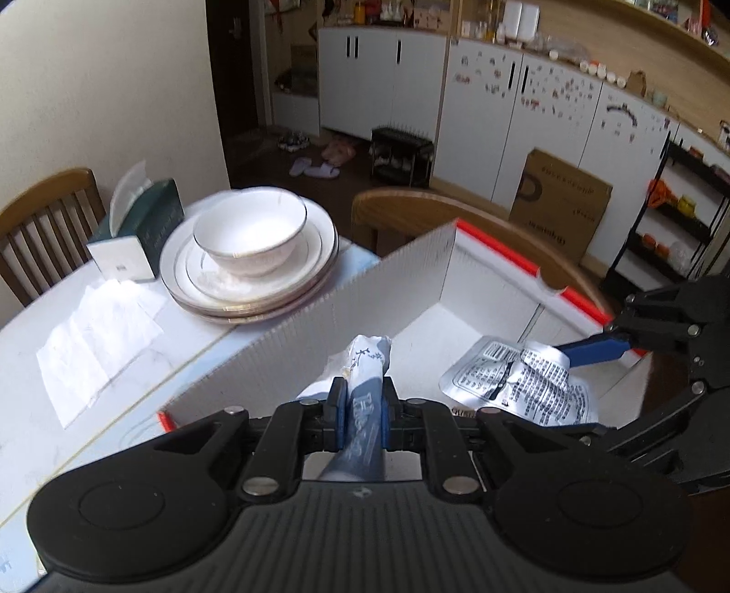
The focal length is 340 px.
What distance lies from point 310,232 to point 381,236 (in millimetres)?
192

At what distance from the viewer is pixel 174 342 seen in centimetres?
32.4

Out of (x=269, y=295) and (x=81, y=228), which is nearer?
(x=269, y=295)

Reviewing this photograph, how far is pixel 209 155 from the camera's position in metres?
1.103

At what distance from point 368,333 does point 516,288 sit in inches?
5.40

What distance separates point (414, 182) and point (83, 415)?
2.073 m

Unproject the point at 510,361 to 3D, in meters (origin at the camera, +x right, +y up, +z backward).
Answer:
(0.094, -0.036, -0.200)

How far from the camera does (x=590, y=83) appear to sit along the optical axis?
1048 millimetres

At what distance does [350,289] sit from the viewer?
0.241 meters

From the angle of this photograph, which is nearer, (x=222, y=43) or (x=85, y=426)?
(x=85, y=426)

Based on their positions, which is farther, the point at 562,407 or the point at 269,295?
the point at 269,295

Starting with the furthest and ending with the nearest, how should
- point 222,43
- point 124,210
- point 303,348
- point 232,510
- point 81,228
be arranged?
point 222,43
point 81,228
point 124,210
point 303,348
point 232,510

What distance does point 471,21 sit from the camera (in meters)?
1.303

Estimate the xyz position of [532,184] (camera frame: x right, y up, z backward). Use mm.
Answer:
(826, 577, -1434)

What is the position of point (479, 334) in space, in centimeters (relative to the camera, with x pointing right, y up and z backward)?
(12.4, -3.2, -34.4)

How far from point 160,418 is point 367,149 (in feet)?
8.375

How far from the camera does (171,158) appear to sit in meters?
0.986

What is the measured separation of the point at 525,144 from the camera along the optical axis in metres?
1.462

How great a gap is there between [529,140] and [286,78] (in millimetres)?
1990

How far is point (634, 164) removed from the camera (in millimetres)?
1104

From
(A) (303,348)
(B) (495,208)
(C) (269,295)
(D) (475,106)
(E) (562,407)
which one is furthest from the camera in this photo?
(B) (495,208)

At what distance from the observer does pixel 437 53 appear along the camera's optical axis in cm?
146.4

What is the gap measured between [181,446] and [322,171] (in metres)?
2.279
